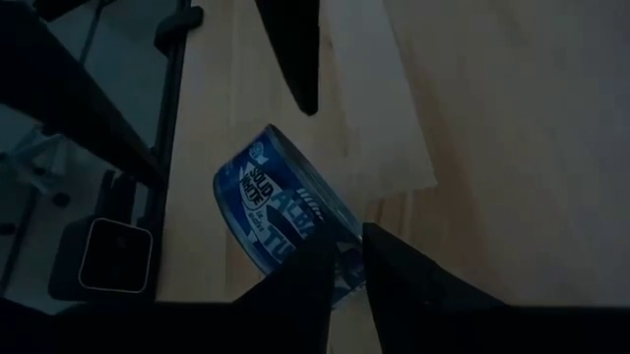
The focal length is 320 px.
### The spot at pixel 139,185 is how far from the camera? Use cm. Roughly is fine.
25 centimetres

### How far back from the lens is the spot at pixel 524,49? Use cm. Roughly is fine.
19 centimetres

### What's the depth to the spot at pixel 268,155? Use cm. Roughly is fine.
12 centimetres

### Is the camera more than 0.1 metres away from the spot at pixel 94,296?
yes

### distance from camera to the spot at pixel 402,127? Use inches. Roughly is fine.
8 inches

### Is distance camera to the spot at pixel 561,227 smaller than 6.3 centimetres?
no

